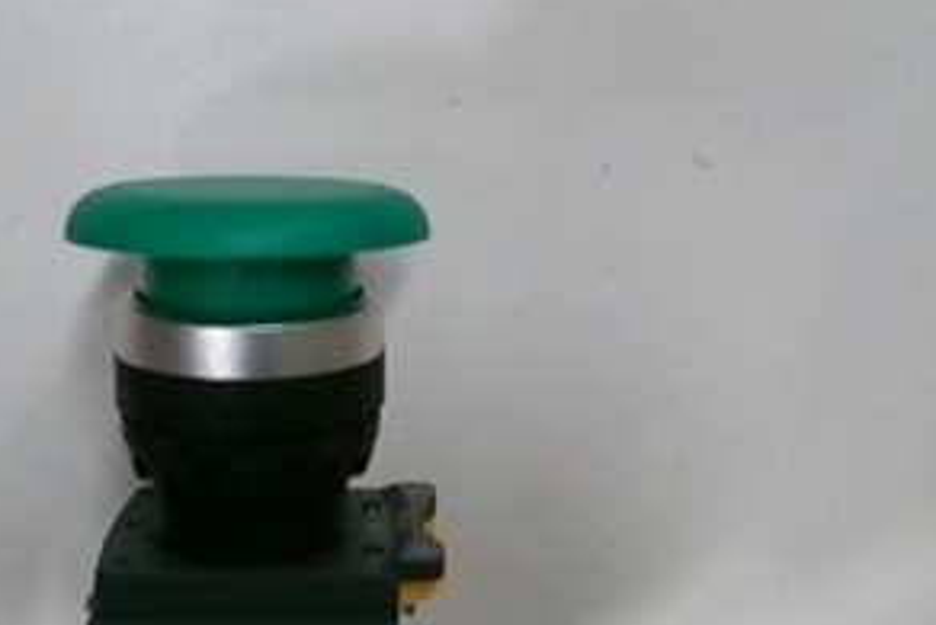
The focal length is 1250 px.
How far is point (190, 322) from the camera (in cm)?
12.7
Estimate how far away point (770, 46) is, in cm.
16.1
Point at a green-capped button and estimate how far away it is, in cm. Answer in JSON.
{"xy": [238, 245], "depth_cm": 12.3}
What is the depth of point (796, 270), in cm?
16.7
